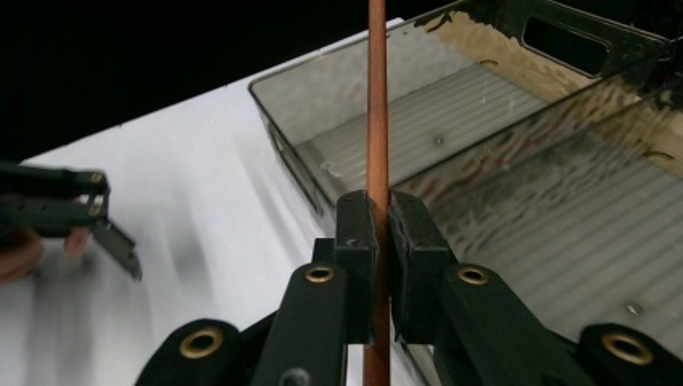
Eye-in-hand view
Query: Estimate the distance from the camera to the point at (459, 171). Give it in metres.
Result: about 0.202 metres
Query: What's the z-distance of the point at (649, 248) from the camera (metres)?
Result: about 0.220 metres
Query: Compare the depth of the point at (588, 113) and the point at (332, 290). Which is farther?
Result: the point at (588, 113)
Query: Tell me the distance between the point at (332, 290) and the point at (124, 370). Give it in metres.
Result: about 0.225 metres
